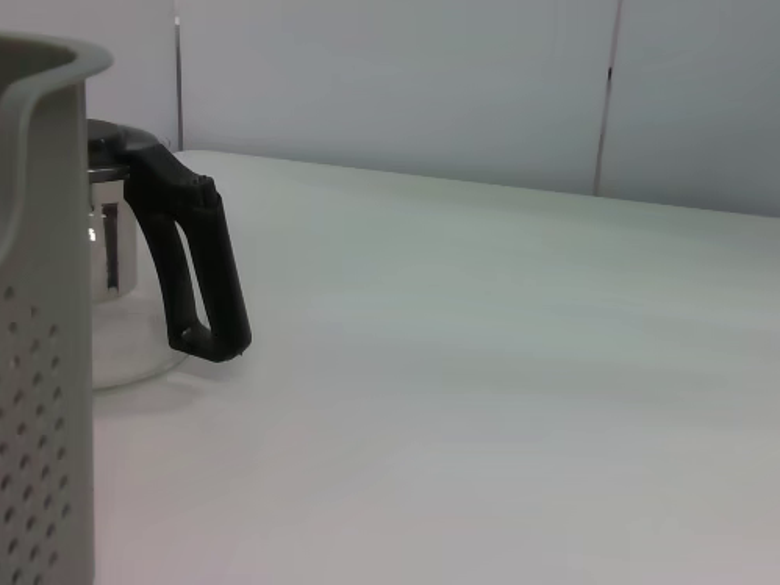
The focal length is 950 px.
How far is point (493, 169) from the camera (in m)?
0.87
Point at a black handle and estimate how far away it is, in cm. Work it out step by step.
Pixel: (166, 194)
Edges: (156, 144), (222, 361)
Apparent size = sqrt((222 - 156)^2 + (361 - 144)^2) = 227 px
Real size ≈ 11.0 cm
Depth = focal length * real size / apparent size = 950 * 11.0 / 227 = 46.0 cm
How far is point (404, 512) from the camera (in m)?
0.40
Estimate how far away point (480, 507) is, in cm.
41.0
